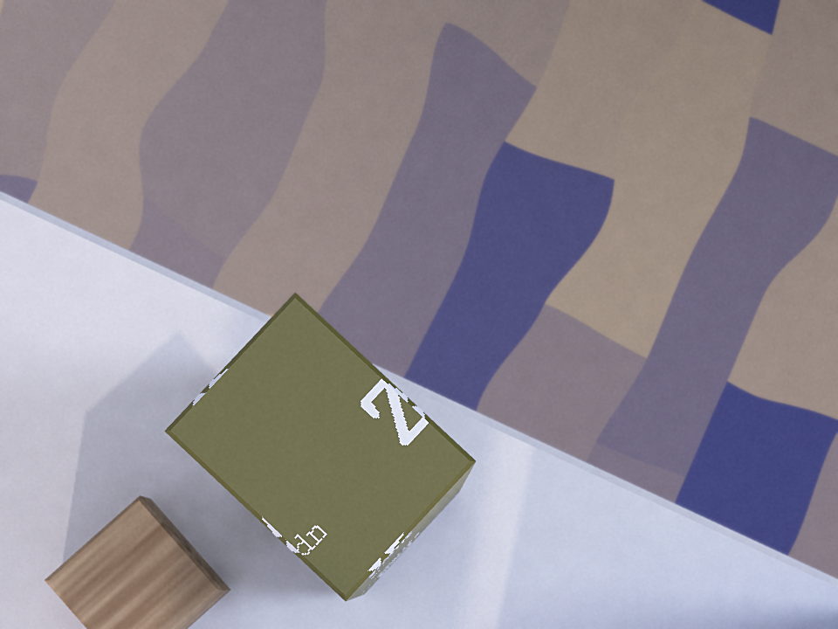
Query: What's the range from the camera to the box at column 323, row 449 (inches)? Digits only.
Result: 19.3
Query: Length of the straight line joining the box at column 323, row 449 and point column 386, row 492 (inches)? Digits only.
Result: 0.5
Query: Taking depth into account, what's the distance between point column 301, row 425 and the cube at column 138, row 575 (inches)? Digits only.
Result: 6.5
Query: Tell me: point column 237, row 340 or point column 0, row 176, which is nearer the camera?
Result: point column 237, row 340
